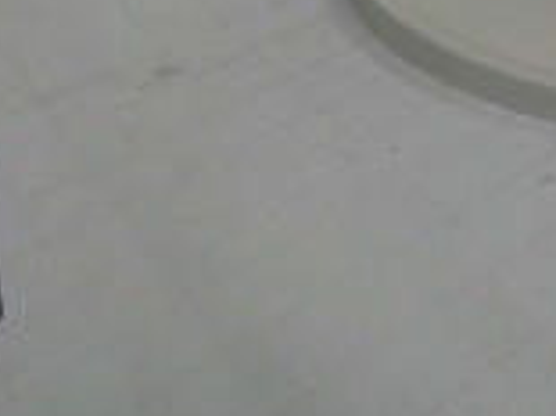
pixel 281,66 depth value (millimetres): 263
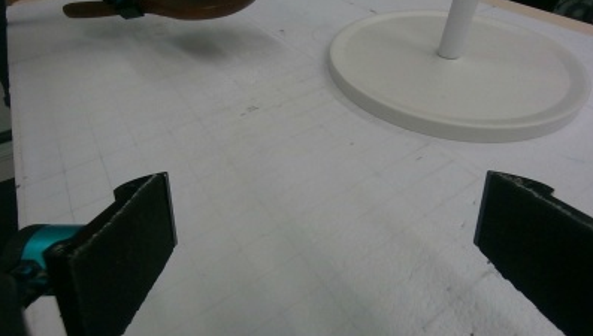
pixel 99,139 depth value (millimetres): 232
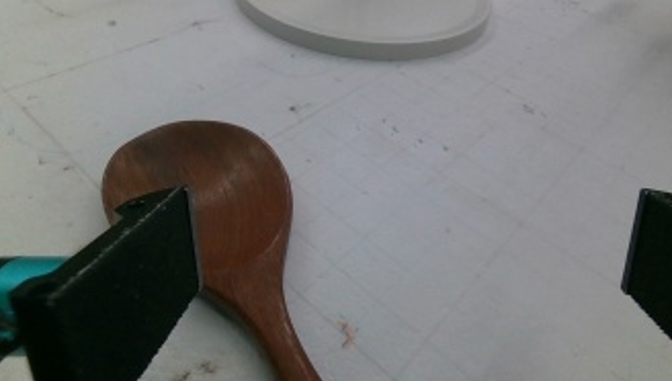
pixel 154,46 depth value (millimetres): 295
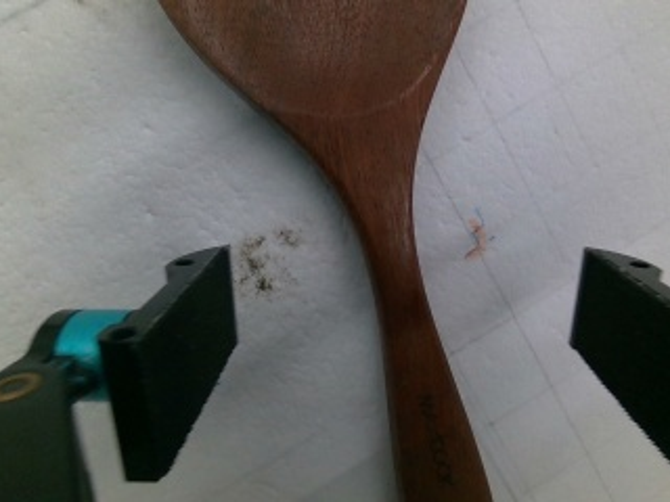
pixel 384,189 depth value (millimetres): 103
